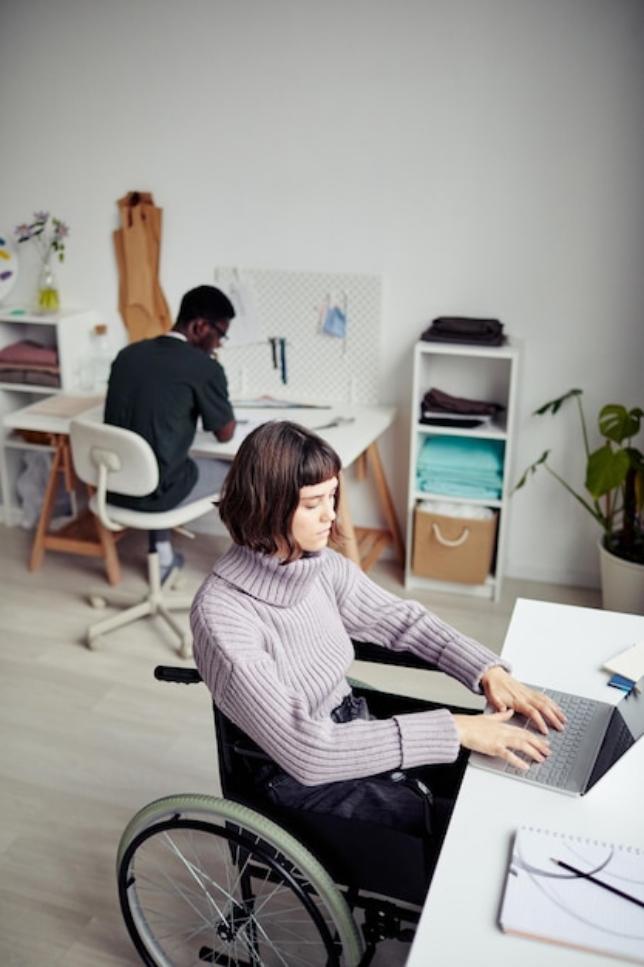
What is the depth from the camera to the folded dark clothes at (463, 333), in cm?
330.7
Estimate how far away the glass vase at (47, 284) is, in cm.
394.1
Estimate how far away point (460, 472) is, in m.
3.441
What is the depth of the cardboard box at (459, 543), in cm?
348.8
